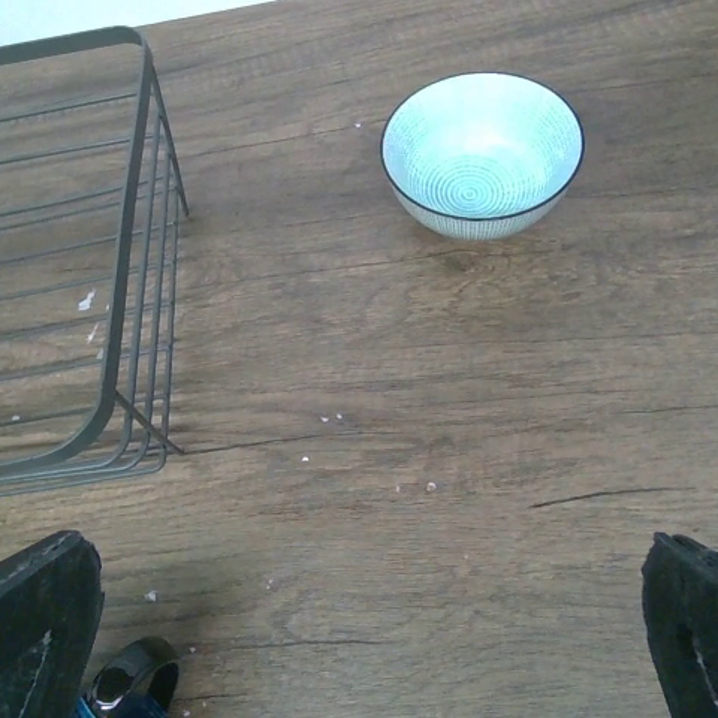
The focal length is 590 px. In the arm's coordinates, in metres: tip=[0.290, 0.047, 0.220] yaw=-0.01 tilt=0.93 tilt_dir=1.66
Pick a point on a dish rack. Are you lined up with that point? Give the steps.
Dish rack: at (38, 205)
Where the gripper would land if lowered vertically: (424, 632)
Gap right in the image ≈ -0.275 m
Gap up in the image ≈ 0.285 m
Image right, in the arm's axes = (cos(yaw), sin(yaw)) = (cos(-0.01), sin(-0.01)) = (1.000, -0.010)
Image up, in the arm's axes = (-sin(yaw), cos(yaw)) = (0.010, 1.000)
Move = gap right * image right + gap up * image up = -0.275 * (1.000, -0.010) + 0.285 * (0.010, 1.000) = (-0.272, 0.288) m
New position = tip + move = (0.290, 0.047) + (-0.272, 0.288) = (0.018, 0.335) m
Distance to move = sqrt((-0.272)^2 + 0.288^2) = 0.396 m
Lined up (within 0.02 m)? 0.396 >= 0.02, so no
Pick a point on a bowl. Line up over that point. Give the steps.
Bowl: at (482, 148)
Where the gripper would land if lowered vertically: (424, 632)
Gap right in the image ≈ 0.049 m
Gap up in the image ≈ 0.277 m
Image right, in the arm's axes = (cos(yaw), sin(yaw)) = (cos(-0.01), sin(-0.01)) = (1.000, -0.010)
Image up, in the arm's axes = (-sin(yaw), cos(yaw)) = (0.010, 1.000)
Move = gap right * image right + gap up * image up = 0.049 * (1.000, -0.010) + 0.277 * (0.010, 1.000) = (0.052, 0.277) m
New position = tip + move = (0.290, 0.047) + (0.052, 0.277) = (0.342, 0.324) m
Distance to move = sqrt(0.052^2 + 0.277^2) = 0.282 m
Lined up before the move (within 0.02 m)? 0.282 >= 0.02, so no
